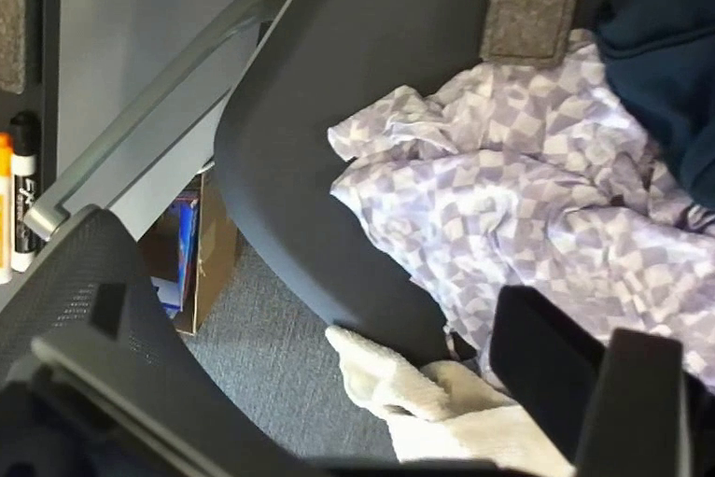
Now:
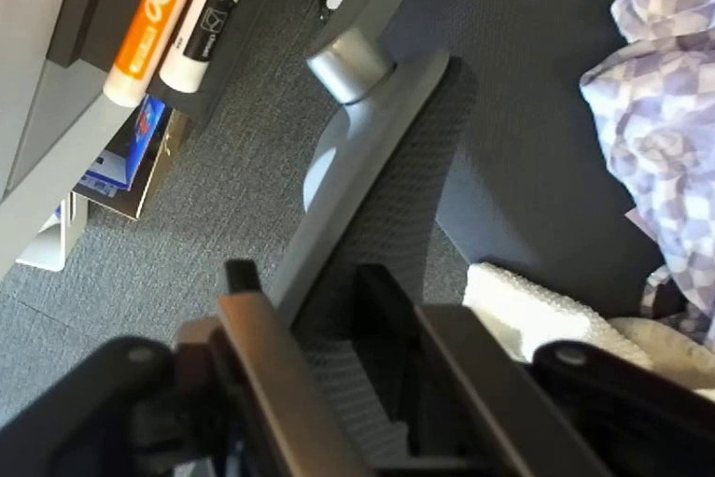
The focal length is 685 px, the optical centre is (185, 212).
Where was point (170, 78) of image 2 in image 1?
[14, 265]
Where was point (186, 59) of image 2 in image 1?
[17, 253]
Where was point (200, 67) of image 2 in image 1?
[26, 256]
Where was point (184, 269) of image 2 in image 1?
[268, 372]
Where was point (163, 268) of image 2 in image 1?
[250, 373]
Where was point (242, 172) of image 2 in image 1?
hidden
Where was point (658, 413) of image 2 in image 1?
on the gripper
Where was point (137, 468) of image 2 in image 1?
on the gripper
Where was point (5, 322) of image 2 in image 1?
hidden
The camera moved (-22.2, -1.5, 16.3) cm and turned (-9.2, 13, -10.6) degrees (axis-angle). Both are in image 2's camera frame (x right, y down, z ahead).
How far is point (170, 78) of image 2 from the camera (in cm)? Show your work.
Same point in image 1: (14, 265)
Lens distortion: small
With the camera's turn undone = (14, 265) rotated by (9.2, -13, 10.6) degrees = (-162, 104)
Parallax in x = -162 - 170 = -332 px
Pixels from centre = -162 - 185 = -347 px
Depth = (focal length × move right - pixels from centre × move ahead) / parallax = (685 × (-22.2) - (-347) × 16.3) / (-332) = (-15207 - (-5656.1)) / (-332) = -9550.9 / (-332) = 28.8 cm
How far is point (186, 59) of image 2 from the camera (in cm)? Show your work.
Same point in image 1: (17, 253)
Lens distortion: small
With the camera's turn undone = (17, 253) rotated by (9.2, -13, 10.6) degrees = (-157, 91)
Parallax in x = -157 - 186 = -343 px
Pixels from centre = -157 - 185 = -342 px
Depth = (focal length × move right - pixels from centre × move ahead) / parallax = (685 × (-22.2) - (-342) × 16.3) / (-343) = (-15207 - (-5574.6)) / (-343) = -9632.4 / (-343) = 28.1 cm
